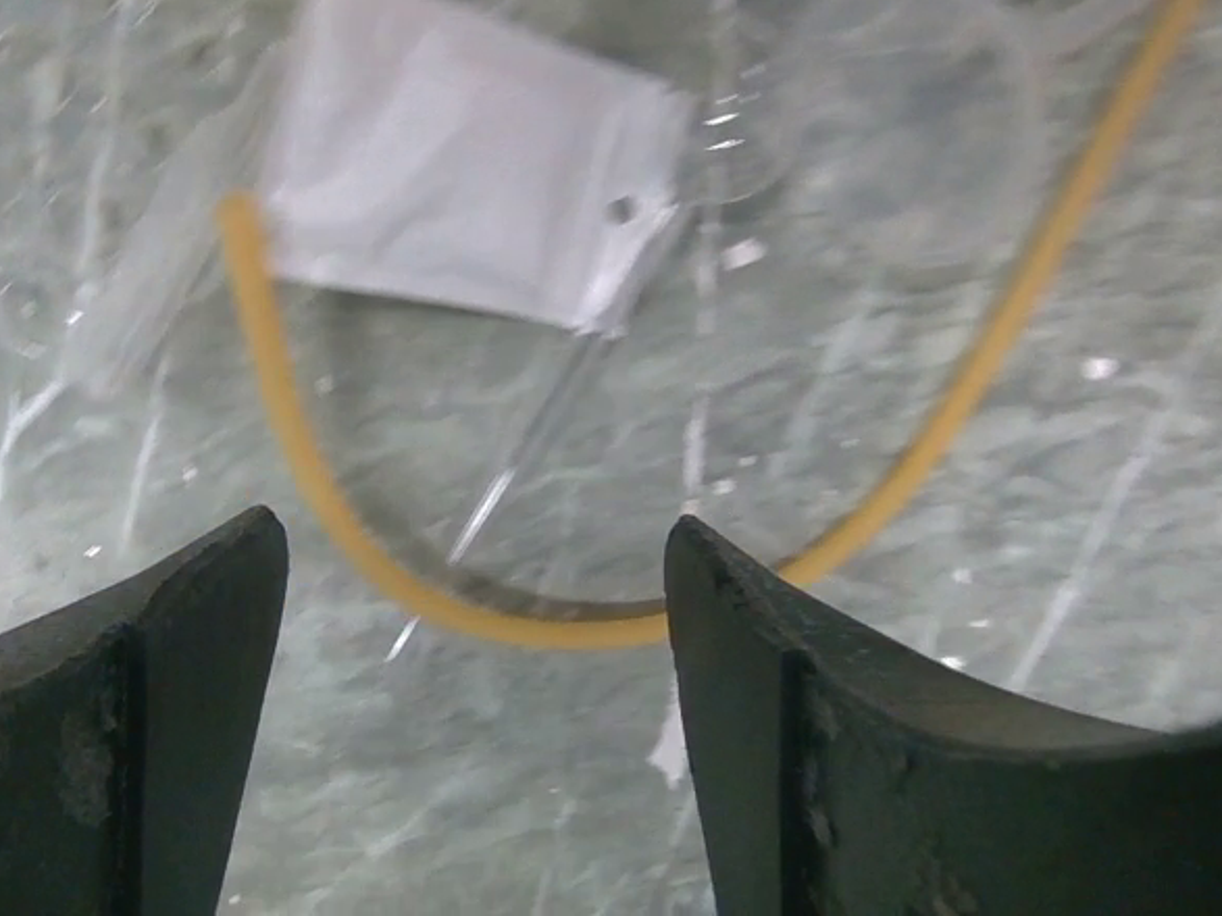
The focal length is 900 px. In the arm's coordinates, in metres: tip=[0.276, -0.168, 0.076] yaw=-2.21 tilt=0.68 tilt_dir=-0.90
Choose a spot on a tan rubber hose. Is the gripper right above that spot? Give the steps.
Tan rubber hose: pixel (459, 615)
Going straight down, the gripper lands at: (426, 426)
Offset right in the image ≈ 0.008 m
Offset up in the image ≈ -0.050 m
Image right, in the arm's axes = (cos(yaw), sin(yaw)) = (cos(-2.21), sin(-2.21)) = (-0.597, -0.803)
Image up, in the arm's axes = (-sin(yaw), cos(yaw)) = (0.803, -0.597)
Move = offset right * image right + offset up * image up = 0.008 * (-0.597, -0.803) + (-0.050) * (0.803, -0.597) = (-0.045, 0.023) m
New position = tip + move = (0.276, -0.168) + (-0.045, 0.023) = (0.231, -0.145) m
Distance to move = sqrt((-0.045)^2 + 0.023^2) = 0.051 m
Lined up (within 0.02 m)? 0.051 >= 0.02, so no
